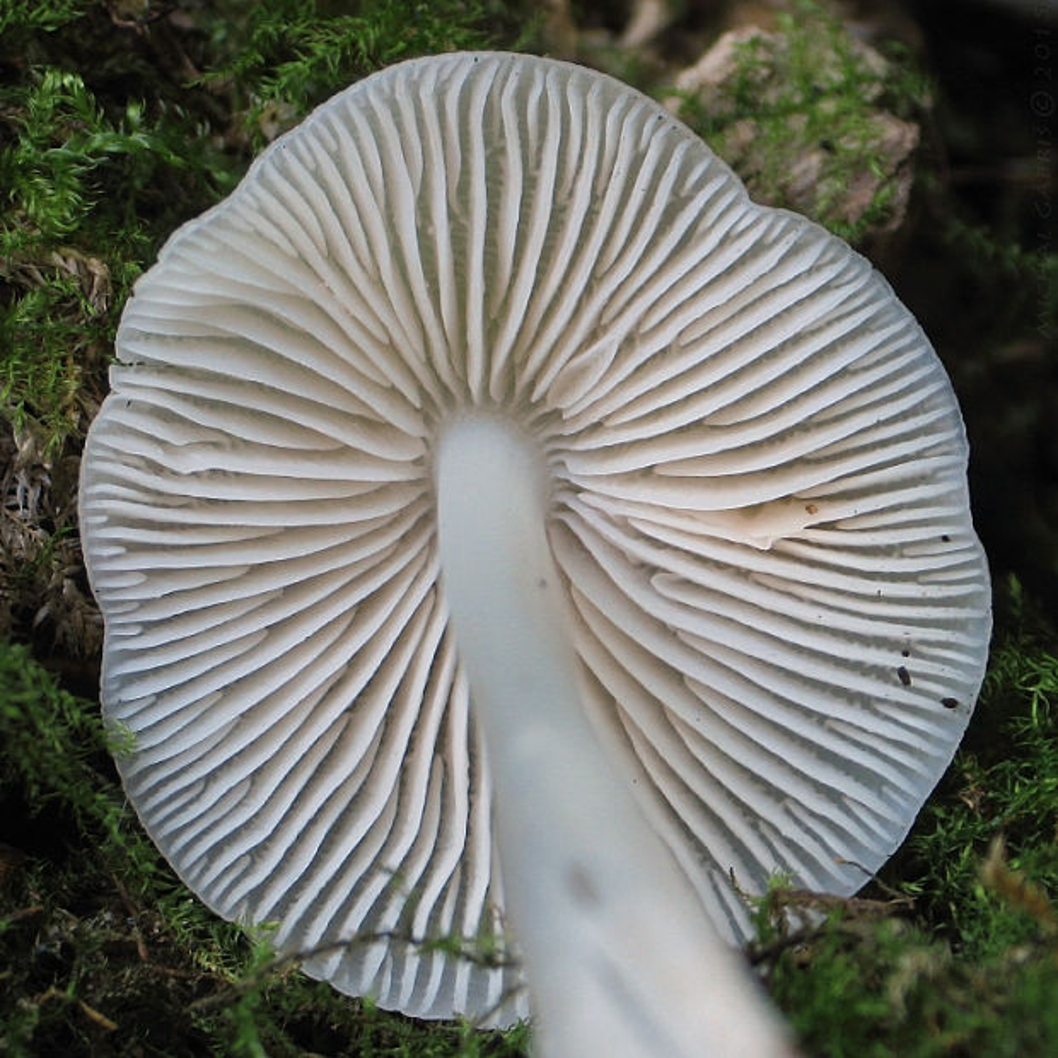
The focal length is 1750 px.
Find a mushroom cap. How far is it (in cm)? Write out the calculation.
Pixel: (656, 517)
Edge pixels: (89, 552), (963, 476)
Size in the image = sqrt((963 - 89)^2 + (552 - 476)^2) = 877 px
Actual size: about 4.8 cm
Distance from the camera = focal length * actual size / size in the image = 1750 * 4.8 / 877 = 9.6 cm
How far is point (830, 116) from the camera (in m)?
0.109
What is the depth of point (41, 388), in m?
0.098
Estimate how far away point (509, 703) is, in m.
0.089
